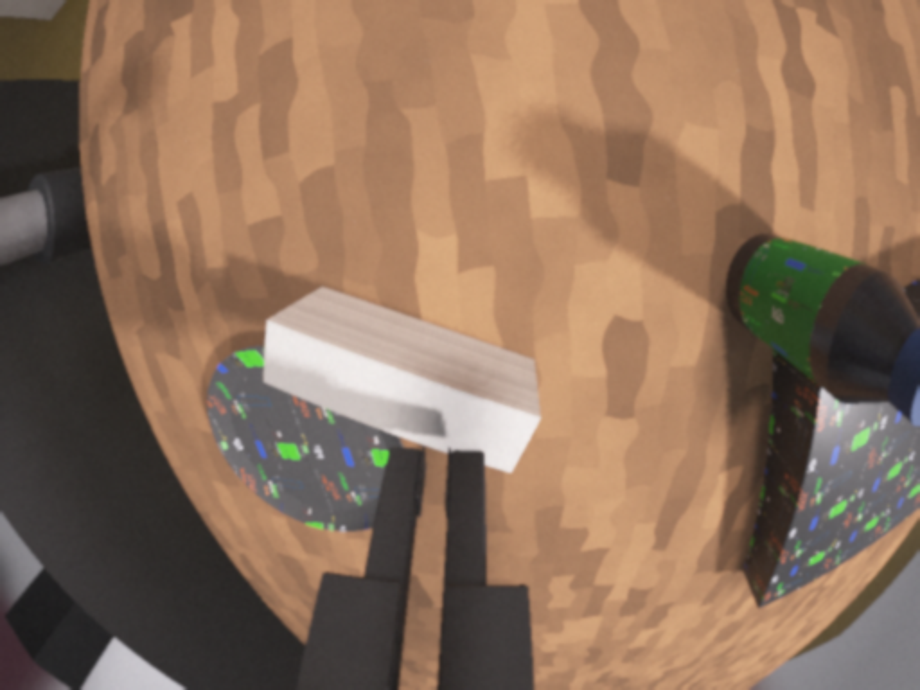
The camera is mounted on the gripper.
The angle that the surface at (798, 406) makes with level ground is 90°.
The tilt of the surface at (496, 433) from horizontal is 0°.
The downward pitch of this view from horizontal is 66°.
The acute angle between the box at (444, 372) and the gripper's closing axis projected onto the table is 17°.
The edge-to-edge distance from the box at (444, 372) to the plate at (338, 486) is 0.5 cm.
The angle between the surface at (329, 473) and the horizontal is 0°.
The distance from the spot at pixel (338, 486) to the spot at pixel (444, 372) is 15.3 cm.
